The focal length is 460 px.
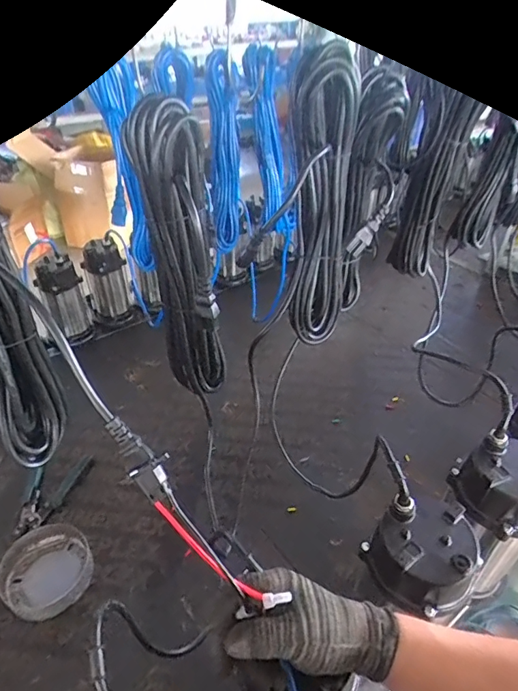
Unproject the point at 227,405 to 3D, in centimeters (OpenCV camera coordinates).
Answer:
(-7.1, 13.6, 105.6)

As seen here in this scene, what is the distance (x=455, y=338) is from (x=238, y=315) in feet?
2.062

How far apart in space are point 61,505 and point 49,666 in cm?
26.7

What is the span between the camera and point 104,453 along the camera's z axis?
95.2 centimetres

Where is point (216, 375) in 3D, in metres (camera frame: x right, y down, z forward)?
(-0.055, 0.039, 0.601)

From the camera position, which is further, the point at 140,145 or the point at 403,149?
the point at 403,149

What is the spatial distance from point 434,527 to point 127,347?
1.006m

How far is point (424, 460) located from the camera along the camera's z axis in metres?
0.982

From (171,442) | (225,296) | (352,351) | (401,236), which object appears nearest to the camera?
(401,236)

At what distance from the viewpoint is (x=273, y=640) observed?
0.377 m

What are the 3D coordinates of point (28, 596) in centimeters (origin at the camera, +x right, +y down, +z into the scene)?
(-36.6, 39.9, 73.0)

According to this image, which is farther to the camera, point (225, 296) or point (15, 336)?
point (225, 296)

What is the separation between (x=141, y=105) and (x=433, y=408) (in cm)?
86.4

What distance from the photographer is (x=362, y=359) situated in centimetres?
121.0

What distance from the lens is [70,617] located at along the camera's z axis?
0.711 meters

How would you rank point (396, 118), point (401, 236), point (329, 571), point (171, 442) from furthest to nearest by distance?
point (171, 442) > point (401, 236) > point (329, 571) > point (396, 118)

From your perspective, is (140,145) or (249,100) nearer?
(140,145)

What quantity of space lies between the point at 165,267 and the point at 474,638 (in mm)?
455

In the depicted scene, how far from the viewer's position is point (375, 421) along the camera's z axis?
106.8 centimetres

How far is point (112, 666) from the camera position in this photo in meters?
0.634

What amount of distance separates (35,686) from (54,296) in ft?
2.617

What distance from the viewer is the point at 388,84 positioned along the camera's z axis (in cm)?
57.8

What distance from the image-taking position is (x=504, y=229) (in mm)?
1202
